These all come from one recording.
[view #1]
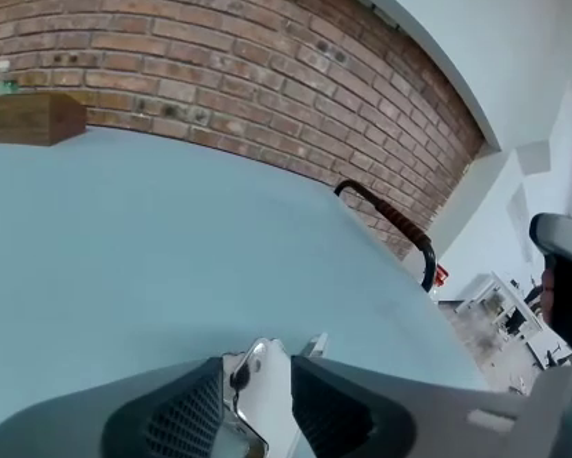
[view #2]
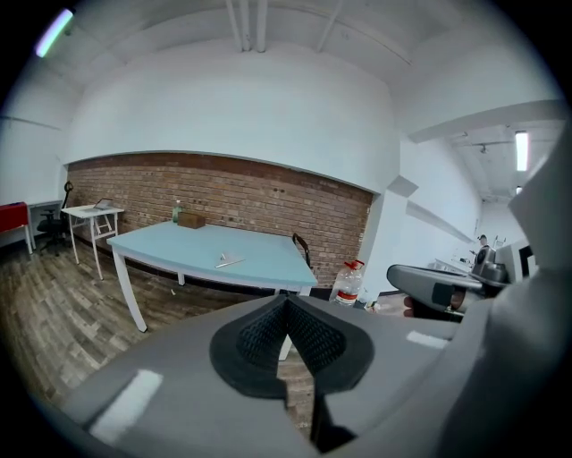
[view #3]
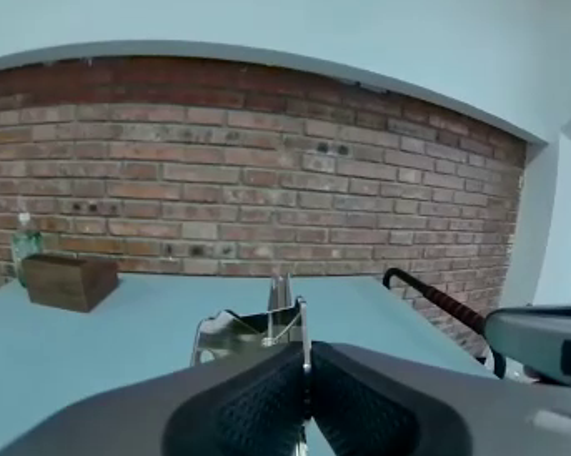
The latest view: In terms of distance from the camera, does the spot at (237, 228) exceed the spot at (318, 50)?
yes
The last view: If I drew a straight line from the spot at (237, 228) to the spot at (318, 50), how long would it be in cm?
56.2
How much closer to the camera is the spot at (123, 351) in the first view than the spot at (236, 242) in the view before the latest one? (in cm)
80.5
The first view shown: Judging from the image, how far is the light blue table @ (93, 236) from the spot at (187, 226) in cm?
11.6
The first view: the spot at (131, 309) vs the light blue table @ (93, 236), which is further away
light blue table @ (93, 236)
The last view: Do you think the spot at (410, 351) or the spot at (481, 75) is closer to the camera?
spot at (410, 351)
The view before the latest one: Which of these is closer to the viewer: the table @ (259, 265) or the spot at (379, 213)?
table @ (259, 265)
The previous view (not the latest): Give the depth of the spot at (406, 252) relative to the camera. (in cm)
148.2
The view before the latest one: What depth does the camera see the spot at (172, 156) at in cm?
103.7
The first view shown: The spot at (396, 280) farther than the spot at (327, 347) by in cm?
20.4
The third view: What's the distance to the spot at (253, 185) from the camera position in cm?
75.2
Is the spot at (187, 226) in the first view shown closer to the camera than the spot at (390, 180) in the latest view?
yes
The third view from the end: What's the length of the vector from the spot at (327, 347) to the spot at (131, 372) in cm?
17.5
